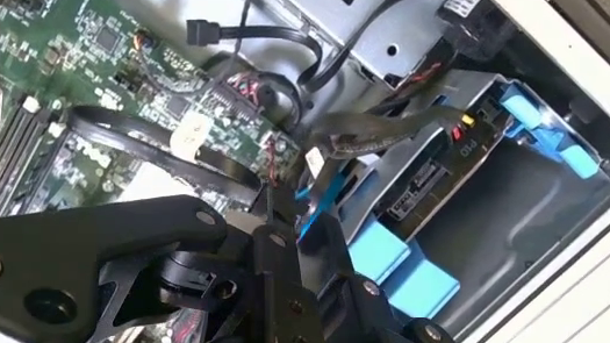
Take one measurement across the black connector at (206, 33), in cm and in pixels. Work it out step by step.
Actual span ≈ 1.9 cm
Opposite edges: (187, 33), (220, 33)
Span in pixels = 220 - 187 = 33 px
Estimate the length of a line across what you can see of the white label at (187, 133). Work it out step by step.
Actual span ≈ 1.3 cm
Opposite edges: (176, 128), (203, 142)
Span in pixels = sqrt((203 - 176)^2 + (142 - 128)^2) = 30 px
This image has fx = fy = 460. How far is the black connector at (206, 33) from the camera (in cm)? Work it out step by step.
Distance from the camera = focal length * actual span / span in pixels = 460 * 1.9 / 33 = 26.5 cm
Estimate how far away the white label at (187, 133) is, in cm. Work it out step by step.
Distance from the camera = focal length * actual span / span in pixels = 460 * 1.3 / 30 = 19.9 cm
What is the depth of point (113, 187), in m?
0.328
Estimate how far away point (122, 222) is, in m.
0.092
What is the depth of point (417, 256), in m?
0.208
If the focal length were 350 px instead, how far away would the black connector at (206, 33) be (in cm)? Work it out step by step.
Distance from the camera = focal length * actual span / span in pixels = 350 * 1.9 / 33 = 20.2 cm
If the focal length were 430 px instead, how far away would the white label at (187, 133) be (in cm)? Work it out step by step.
Distance from the camera = focal length * actual span / span in pixels = 430 * 1.3 / 30 = 18.6 cm
